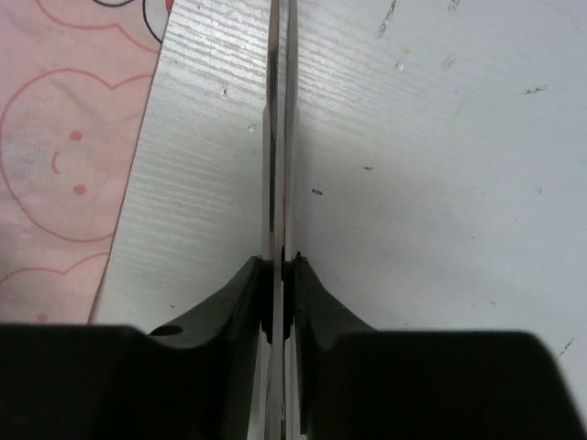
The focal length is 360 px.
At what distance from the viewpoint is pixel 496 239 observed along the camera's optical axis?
155mm

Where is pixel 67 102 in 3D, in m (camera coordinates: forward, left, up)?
(0.129, 0.082, 0.045)

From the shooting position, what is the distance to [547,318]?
16.6 centimetres

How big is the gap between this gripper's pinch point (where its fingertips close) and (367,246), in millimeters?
38

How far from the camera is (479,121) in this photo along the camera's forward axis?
14.1 centimetres

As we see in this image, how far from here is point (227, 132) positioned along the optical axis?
13.6 cm

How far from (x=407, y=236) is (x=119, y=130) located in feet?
0.398

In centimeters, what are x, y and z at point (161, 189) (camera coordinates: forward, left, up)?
(14.0, 5.1, 1.4)

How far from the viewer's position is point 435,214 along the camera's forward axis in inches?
5.90

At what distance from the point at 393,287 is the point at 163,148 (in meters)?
0.111

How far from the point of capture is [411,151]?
143 millimetres

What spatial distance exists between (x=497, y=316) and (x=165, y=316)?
15.0cm

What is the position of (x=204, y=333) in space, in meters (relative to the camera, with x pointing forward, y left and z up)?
(0.072, 0.018, -0.022)

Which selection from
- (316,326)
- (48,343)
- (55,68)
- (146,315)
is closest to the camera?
(48,343)

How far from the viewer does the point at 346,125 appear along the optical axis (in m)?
0.138

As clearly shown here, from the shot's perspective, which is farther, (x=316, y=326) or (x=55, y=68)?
(x=55, y=68)

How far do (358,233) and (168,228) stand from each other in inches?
3.05

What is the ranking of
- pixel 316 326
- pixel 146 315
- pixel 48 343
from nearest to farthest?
pixel 48 343
pixel 316 326
pixel 146 315

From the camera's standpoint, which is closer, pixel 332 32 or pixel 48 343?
pixel 48 343

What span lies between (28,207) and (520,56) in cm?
19.8

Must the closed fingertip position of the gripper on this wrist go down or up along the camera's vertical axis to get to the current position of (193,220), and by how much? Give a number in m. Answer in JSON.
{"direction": "up", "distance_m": 0.019}

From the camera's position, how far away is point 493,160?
145 mm

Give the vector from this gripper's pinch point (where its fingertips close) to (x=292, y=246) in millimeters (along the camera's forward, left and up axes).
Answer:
(0, -6, 8)

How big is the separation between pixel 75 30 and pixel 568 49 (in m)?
0.181

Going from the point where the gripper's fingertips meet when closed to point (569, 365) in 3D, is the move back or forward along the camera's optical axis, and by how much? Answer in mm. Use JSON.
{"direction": "forward", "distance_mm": 25}

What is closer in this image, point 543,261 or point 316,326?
point 316,326

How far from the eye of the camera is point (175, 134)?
13.5 cm
